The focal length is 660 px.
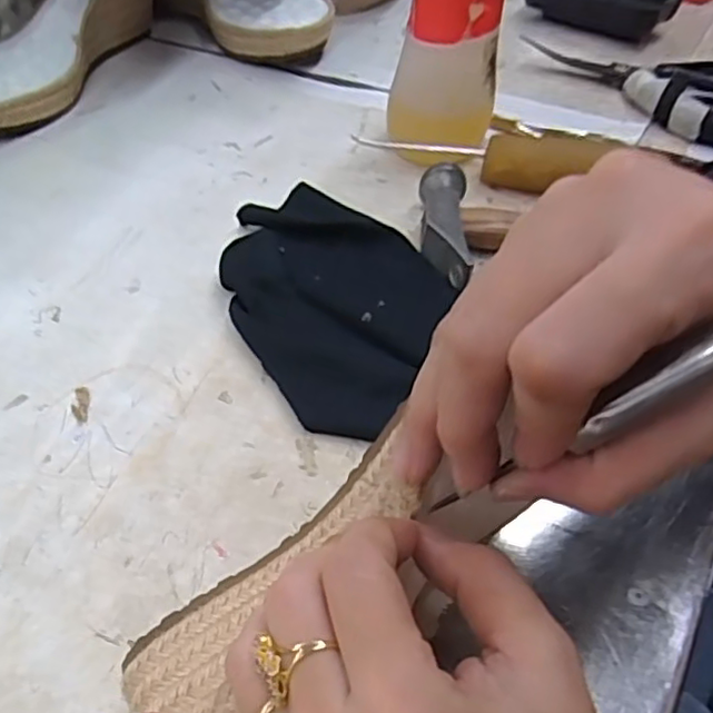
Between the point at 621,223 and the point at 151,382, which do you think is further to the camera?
the point at 151,382

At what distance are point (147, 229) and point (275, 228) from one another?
8.1 centimetres

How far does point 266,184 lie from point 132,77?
19.5 cm

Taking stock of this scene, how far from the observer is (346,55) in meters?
0.597

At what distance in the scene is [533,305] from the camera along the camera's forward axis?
167 mm

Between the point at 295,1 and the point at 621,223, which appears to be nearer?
the point at 621,223

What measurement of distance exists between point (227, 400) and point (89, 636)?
130 millimetres

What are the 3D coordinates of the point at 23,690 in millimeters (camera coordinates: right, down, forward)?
(-125, 124, 213)

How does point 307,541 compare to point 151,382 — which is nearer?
point 307,541

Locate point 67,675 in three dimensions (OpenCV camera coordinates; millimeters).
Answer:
(-109, 120, 218)

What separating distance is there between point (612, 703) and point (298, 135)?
406mm

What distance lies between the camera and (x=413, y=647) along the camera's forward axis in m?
0.147

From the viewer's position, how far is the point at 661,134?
1.695 ft

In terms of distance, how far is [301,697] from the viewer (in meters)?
0.148

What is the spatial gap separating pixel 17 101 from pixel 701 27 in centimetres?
52.5

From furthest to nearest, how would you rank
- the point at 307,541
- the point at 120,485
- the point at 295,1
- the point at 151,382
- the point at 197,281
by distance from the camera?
the point at 295,1, the point at 197,281, the point at 151,382, the point at 120,485, the point at 307,541

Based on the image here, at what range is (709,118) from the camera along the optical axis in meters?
0.505

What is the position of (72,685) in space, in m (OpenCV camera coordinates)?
(-0.107, 0.123, 0.216)

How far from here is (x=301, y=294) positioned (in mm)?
370

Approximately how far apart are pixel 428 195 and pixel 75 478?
0.856 feet

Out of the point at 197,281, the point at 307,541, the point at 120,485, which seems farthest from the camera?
the point at 197,281

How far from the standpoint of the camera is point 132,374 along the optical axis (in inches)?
13.02

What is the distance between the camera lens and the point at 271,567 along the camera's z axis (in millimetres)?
214
